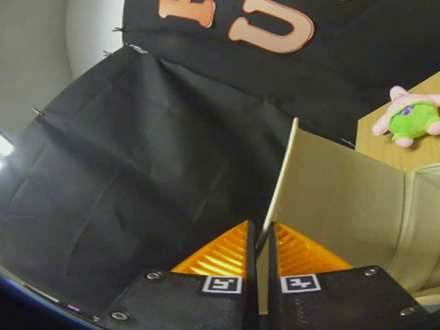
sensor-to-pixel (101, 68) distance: 88.9 centimeters
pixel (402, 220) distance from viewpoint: 19.0 centimeters
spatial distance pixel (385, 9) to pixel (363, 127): 49.2 centimeters
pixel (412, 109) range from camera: 34.4 centimeters
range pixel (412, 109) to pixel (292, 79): 61.2 centimeters
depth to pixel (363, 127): 70.3 centimeters
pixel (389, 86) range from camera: 66.2 centimeters
